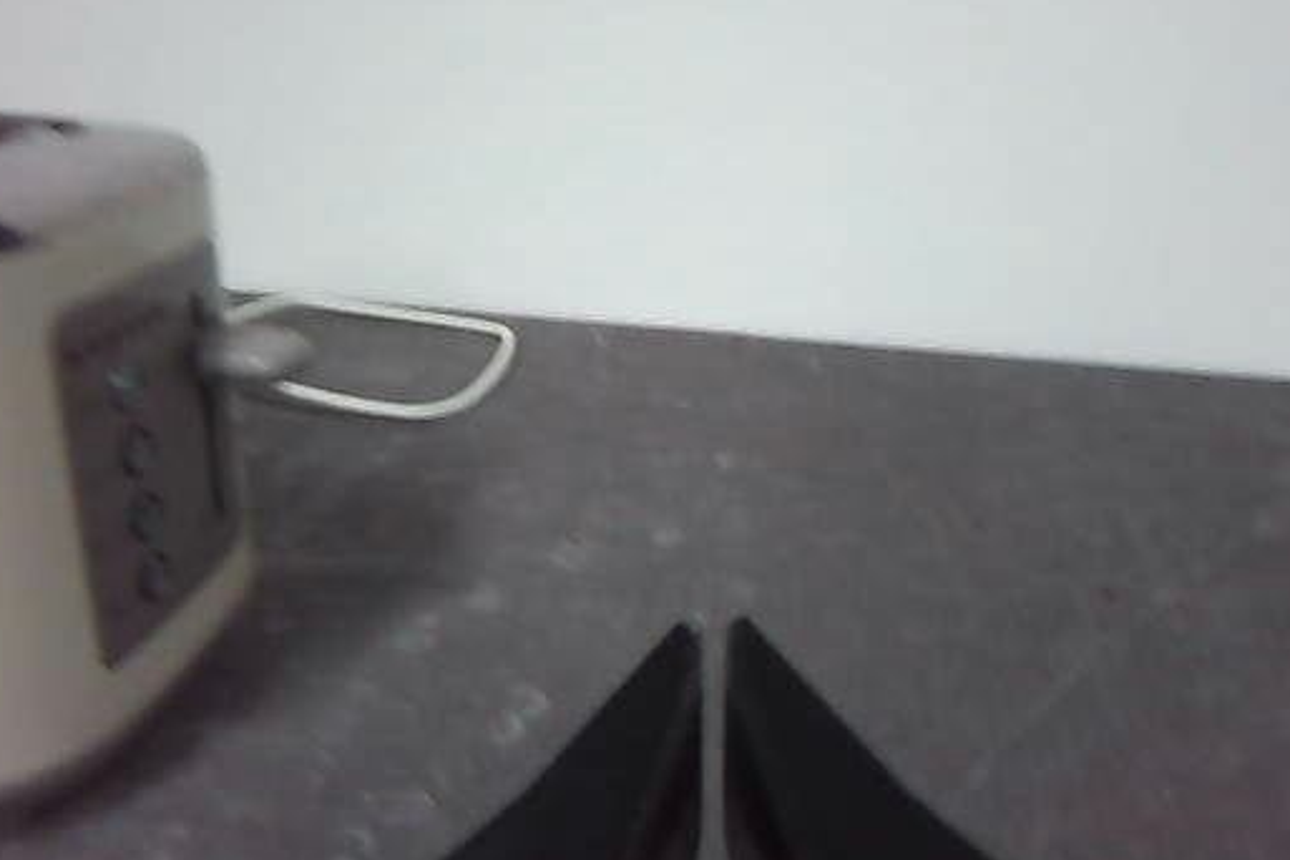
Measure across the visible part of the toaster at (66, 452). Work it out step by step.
Actual span ≈ 19.2 cm
Opposite edges: (66, 124), (66, 778)
Apparent span = 778 - 124 = 654 px
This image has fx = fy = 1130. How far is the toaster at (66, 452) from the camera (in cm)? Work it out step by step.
Depth = focal length × actual span / apparent span = 1130 × 19.2 / 654 = 33.2 cm
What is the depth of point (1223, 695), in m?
0.423
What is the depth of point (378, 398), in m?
0.628
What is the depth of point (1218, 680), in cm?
43.1
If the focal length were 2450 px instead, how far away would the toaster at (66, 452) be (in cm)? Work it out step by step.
Depth = focal length × actual span / apparent span = 2450 × 19.2 / 654 = 71.9 cm
